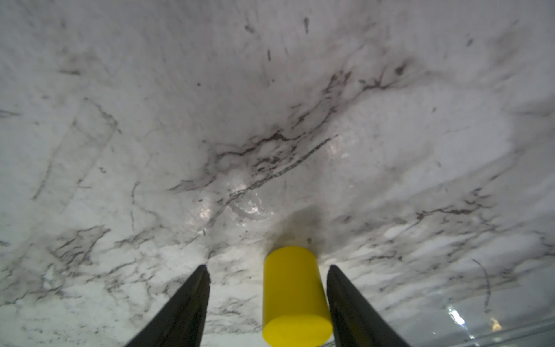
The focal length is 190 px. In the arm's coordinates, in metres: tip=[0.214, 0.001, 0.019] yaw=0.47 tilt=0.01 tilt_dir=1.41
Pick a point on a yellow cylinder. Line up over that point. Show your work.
Yellow cylinder: pixel (294, 294)
Where the gripper would land: (267, 277)
Gap right in the picture ≈ 0.011 m
Gap up in the picture ≈ 0.004 m
Picture right, in the arm's axes = (cos(yaw), sin(yaw)) = (cos(0.47), sin(0.47)) = (0.892, 0.453)
Picture up, in the arm's axes = (-sin(yaw), cos(yaw)) = (-0.453, 0.892)
Move = gap right · picture right + gap up · picture up = 0.011 · (0.892, 0.453) + 0.004 · (-0.453, 0.892) = (0.008, 0.009) m
New position = tip + move = (0.214, 0.001) + (0.008, 0.009) = (0.222, 0.010) m
Distance to move = √(0.008² + 0.009²) = 0.012 m
Lined up already (within 0.02 m)? 0.012 < 0.02, so yes
